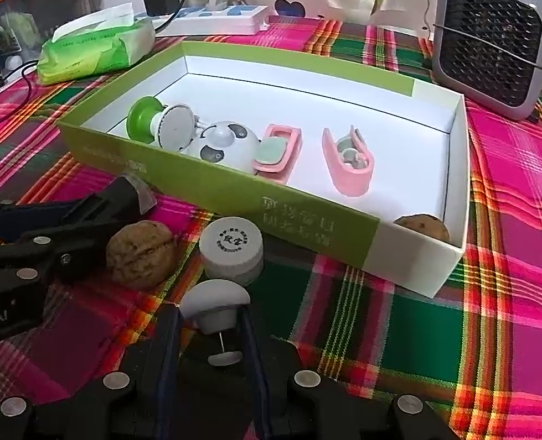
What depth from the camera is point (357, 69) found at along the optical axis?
0.23 m

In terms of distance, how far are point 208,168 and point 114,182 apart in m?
0.06

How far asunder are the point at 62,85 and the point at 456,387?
437 millimetres

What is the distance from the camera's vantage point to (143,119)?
198 millimetres

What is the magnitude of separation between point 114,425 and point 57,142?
24.9 cm

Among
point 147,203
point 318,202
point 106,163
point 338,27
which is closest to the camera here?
point 318,202

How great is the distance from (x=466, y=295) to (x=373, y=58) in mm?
286

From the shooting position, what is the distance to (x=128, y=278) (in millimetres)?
132

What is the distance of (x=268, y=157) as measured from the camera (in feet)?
0.56

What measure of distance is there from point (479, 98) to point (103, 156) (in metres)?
0.32

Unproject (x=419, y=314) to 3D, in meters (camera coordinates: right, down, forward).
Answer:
(0.067, 0.040, 0.137)

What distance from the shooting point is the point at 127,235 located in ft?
0.44

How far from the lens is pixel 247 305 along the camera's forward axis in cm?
11.4

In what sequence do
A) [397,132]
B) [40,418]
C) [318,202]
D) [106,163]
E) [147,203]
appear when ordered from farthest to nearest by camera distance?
[397,132] > [106,163] > [147,203] > [318,202] > [40,418]

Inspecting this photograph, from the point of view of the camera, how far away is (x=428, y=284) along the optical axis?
13.6 cm

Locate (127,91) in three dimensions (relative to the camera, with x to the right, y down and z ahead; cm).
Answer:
(-10.9, -10.3, 23.7)

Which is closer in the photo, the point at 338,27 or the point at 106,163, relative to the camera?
the point at 106,163

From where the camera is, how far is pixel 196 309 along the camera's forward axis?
0.11m

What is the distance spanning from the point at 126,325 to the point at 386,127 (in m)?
0.21

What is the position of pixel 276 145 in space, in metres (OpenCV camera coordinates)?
(0.004, -0.039, 0.177)

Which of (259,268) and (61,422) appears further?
(259,268)

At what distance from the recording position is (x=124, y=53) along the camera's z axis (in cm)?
30.2
